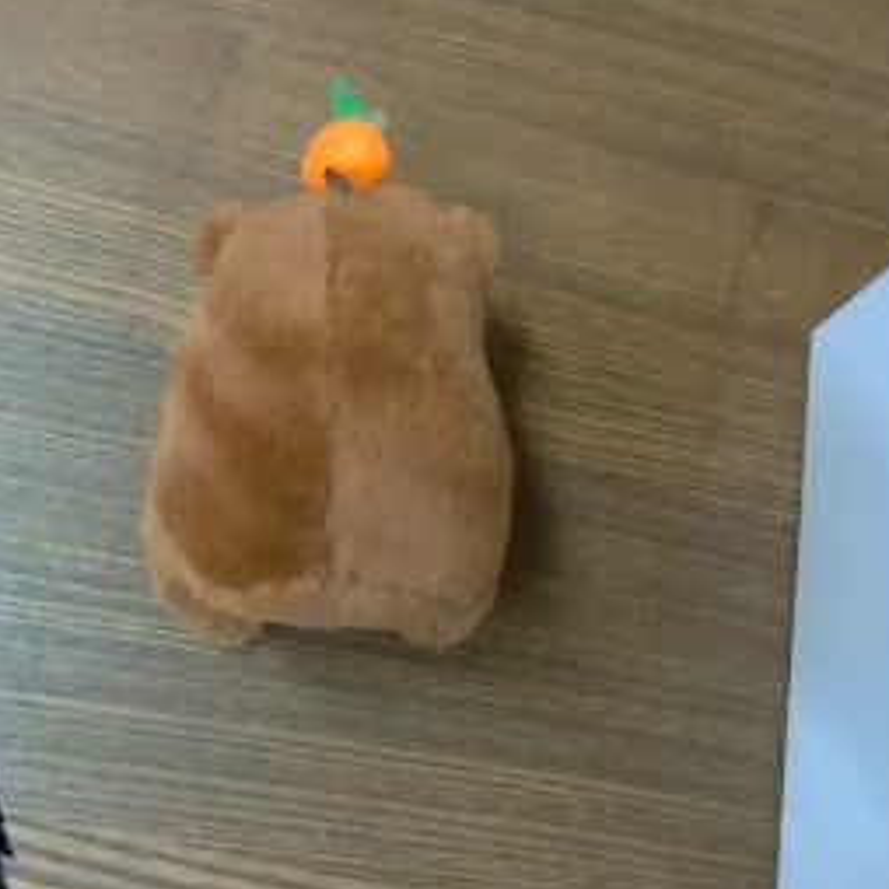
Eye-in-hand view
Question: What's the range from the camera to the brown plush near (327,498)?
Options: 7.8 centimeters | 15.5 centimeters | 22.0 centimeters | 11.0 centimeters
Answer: 22.0 centimeters

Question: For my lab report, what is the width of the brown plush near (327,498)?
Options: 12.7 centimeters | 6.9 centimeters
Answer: 6.9 centimeters

